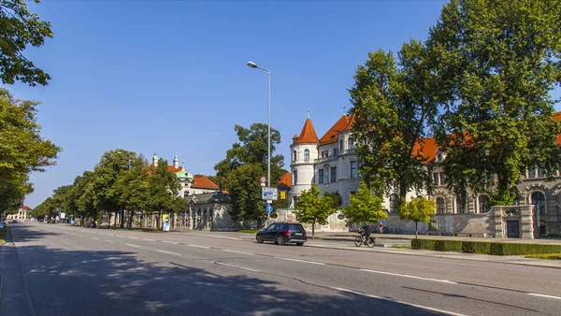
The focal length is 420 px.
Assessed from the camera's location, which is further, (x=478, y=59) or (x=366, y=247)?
(x=478, y=59)

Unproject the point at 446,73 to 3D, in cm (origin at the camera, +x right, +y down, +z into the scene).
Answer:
(1461, -745, 3694)

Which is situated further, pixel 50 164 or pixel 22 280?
pixel 50 164

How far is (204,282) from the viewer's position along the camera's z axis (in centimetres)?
1046

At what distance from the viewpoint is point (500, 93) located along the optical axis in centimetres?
3247

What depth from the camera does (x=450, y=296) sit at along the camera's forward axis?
8758mm

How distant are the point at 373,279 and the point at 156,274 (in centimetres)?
612

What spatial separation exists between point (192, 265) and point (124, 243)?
14945 millimetres

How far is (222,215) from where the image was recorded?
6312cm

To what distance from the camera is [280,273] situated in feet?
39.9

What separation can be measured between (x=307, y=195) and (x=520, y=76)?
19.9m

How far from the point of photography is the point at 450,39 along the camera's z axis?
38000mm

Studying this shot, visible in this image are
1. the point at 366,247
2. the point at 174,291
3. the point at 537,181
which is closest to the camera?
the point at 174,291

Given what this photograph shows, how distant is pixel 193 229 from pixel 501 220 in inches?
1879

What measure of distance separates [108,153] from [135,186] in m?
14.6

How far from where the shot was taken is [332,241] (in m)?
34.7

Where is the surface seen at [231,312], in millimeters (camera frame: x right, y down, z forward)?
(-842, 2655, 7199)

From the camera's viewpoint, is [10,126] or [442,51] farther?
[442,51]

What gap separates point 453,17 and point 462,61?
467 cm

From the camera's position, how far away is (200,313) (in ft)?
23.4

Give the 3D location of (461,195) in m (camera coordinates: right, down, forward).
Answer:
(16.41, 3.43, 38.06)

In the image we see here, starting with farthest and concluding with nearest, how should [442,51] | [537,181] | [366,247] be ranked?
[537,181] > [442,51] > [366,247]

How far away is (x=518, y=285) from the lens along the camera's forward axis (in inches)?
413
